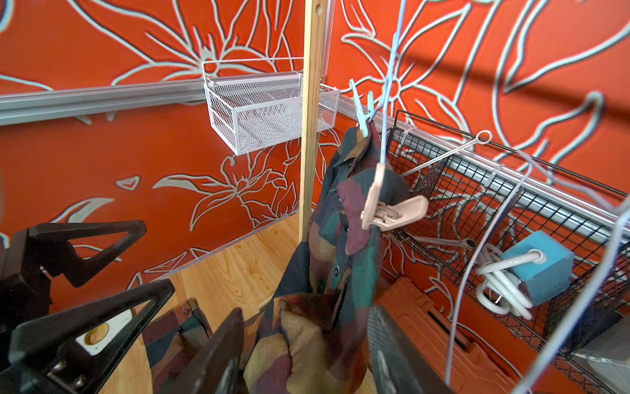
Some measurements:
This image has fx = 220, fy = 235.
Prompt: For alignment with the mint green clothespin seen at (362,120), what lateral step should the arm take, in millimetres? A rough figure will do. Spell it out.
Response: right seventy-three millimetres

Prompt: Is the gripper going to be short of the mint green clothespin seen at (362,120) even after moving 400 millimetres in the direction it points?
Response: no

Prompt: on the wrist cam picture how far up or down is the mint green clothespin seen at (362,120) from where the fingers aim
Give it in millimetres. A rough figure will do. Spell it out.
Response: up thirty-three millimetres

